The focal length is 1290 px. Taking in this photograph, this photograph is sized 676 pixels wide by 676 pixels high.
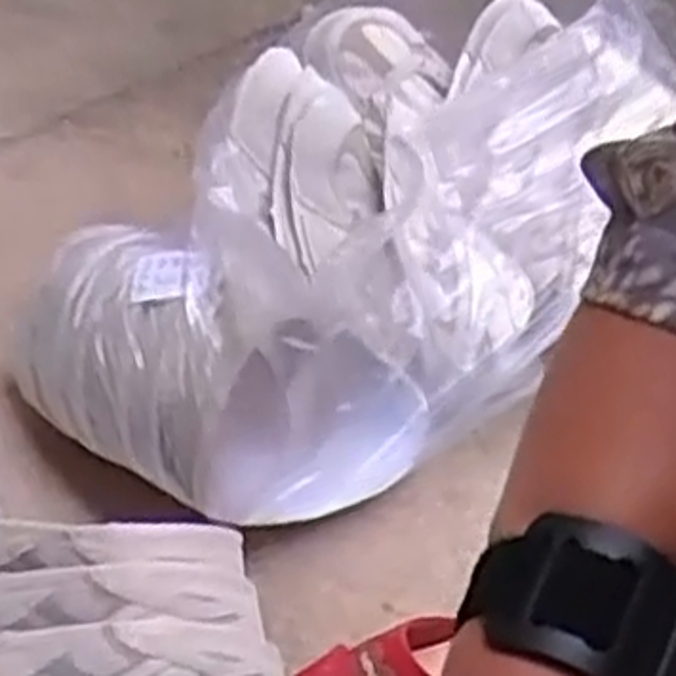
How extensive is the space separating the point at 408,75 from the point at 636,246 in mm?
798

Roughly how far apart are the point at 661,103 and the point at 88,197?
53.3 centimetres

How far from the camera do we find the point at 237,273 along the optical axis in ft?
2.606

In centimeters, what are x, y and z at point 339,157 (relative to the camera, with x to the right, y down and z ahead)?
(0.2, -12.8, 92.3)

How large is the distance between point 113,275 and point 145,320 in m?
0.050

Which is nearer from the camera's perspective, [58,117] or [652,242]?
[652,242]

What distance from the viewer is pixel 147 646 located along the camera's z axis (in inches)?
27.61

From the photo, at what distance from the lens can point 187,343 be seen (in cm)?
80.7

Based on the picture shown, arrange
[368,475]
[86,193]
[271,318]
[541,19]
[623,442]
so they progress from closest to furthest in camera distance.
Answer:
1. [623,442]
2. [271,318]
3. [368,475]
4. [541,19]
5. [86,193]

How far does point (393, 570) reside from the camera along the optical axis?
3.060ft

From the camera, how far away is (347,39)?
1084 millimetres

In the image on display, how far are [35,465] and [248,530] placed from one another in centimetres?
18.7

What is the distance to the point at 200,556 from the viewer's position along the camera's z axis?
30.05 inches

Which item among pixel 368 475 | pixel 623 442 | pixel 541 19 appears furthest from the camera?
pixel 541 19

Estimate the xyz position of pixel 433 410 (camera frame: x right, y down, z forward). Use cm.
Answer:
(6.7, 5.1, 90.2)

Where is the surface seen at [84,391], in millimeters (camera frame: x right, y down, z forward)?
(-163, 35, 838)

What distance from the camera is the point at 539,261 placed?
940mm

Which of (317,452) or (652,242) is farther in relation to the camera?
(317,452)

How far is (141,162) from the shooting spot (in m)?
1.230

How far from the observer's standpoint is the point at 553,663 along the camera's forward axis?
280 millimetres

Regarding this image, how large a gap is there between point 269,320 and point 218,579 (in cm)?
15.8

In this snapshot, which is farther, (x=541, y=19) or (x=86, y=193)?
(x=86, y=193)

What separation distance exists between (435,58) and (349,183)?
0.240 meters
